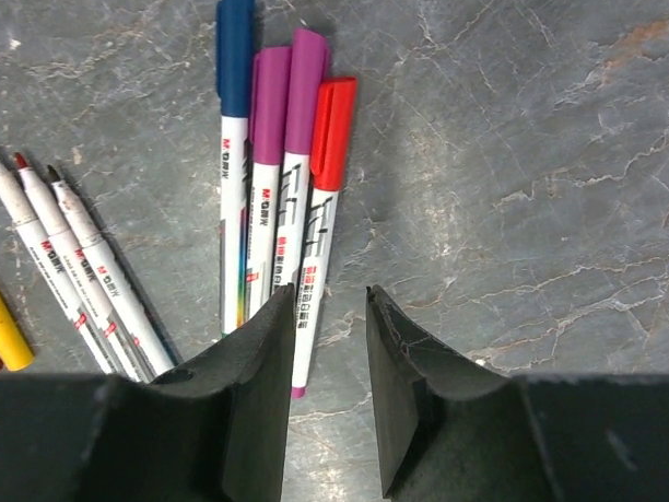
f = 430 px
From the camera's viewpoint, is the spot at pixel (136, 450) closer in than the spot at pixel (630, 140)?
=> yep
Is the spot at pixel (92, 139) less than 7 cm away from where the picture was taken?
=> nope
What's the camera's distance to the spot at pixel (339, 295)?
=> about 18.9 cm
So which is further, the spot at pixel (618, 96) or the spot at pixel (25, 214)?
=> the spot at pixel (25, 214)
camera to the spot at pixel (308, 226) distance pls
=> about 16.9 cm
